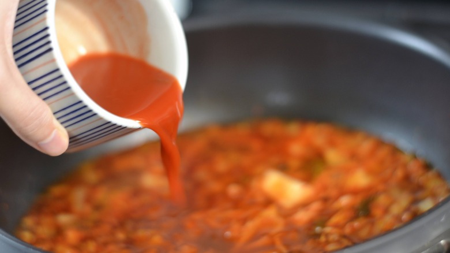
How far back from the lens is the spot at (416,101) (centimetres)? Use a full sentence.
The range from the camera to the spot at (416,101) is 50.9 centimetres.
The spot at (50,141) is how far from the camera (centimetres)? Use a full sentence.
The estimated depth of the spot at (50,141) from the camera is 36.2 centimetres.
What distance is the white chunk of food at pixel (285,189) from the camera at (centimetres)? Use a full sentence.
From the lens, the white chunk of food at pixel (285,189) is about 48.3 centimetres away.
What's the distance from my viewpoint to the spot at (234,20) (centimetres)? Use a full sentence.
The estimated depth of the spot at (234,20) from the camera is 53.8 centimetres.
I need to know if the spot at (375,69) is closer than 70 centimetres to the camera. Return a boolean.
True
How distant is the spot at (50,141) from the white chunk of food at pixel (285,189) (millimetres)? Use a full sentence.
The Euclidean distance from the white chunk of food at pixel (285,189) to the spot at (50,141) measures 166 millimetres.
